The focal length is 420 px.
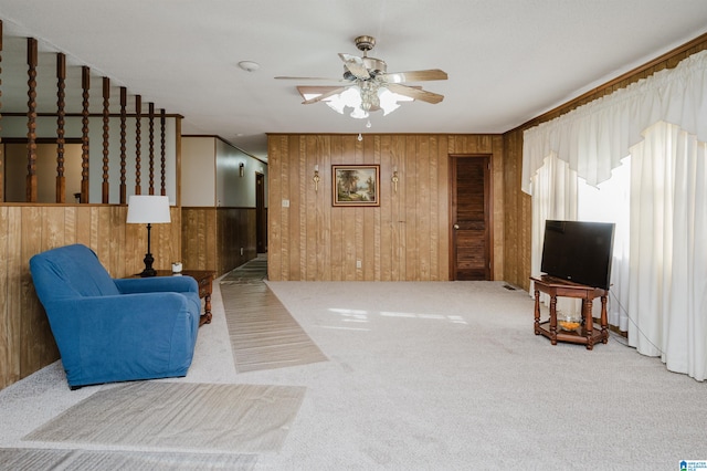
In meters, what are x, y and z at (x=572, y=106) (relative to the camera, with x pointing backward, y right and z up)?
(-4.76, 2.51, 1.47)

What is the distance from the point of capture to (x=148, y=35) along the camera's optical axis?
3.08m

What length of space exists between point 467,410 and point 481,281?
470cm

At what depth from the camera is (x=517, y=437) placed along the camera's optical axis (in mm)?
2119

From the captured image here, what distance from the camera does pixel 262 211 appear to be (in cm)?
1118

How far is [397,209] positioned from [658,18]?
4518 millimetres

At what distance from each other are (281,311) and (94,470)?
3.04m

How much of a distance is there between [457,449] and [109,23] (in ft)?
11.3

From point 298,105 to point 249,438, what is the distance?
3.95m

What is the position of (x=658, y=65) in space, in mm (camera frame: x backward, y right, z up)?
(-3441, 2527, 1403)

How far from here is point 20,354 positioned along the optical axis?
289 cm

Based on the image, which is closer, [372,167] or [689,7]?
[689,7]

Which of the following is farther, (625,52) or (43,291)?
(625,52)

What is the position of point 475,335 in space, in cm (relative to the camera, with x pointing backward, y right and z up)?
(-388, 114, -93)

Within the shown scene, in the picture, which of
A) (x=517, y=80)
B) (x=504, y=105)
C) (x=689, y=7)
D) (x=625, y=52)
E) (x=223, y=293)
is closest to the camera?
(x=689, y=7)

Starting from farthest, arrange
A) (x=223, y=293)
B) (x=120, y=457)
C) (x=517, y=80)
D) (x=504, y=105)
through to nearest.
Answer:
(x=223, y=293), (x=504, y=105), (x=517, y=80), (x=120, y=457)

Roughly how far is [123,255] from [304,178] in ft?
10.7

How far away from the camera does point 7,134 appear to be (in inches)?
221

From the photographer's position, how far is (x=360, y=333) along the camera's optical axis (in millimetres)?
3965

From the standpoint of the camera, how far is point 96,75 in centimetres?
404

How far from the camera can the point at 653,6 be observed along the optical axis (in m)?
2.57

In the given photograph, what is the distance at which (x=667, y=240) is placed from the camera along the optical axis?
3229 mm
